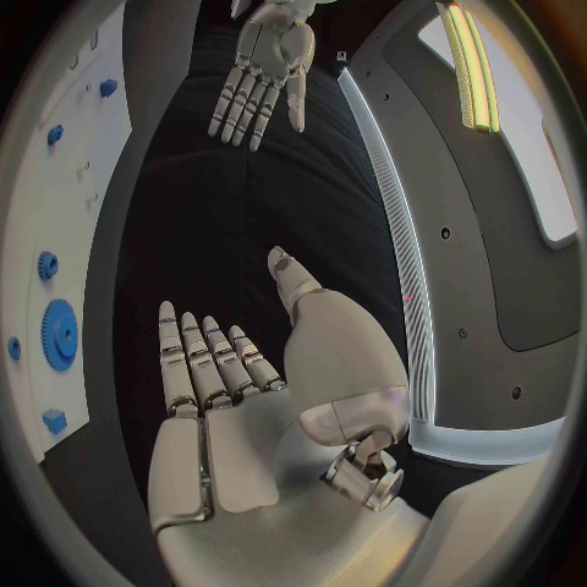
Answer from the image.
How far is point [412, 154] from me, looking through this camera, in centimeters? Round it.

Depth: 107 centimeters.

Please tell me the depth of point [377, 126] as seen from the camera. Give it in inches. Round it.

Point [377, 126] sits about 52 inches away.

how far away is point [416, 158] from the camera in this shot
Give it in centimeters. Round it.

Somewhere near 104 centimeters.

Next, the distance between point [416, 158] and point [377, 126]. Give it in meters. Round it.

Just about 0.60 meters.

